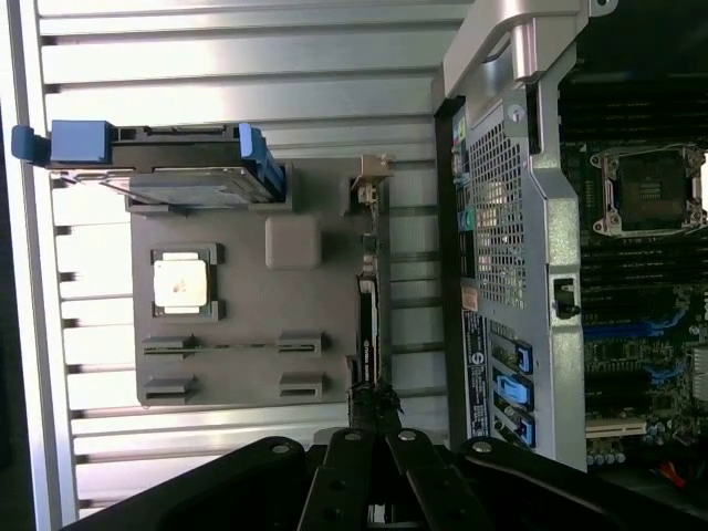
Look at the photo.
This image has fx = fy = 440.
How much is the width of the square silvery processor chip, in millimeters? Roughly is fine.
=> 43 millimetres
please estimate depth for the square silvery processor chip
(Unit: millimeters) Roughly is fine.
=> 351 millimetres
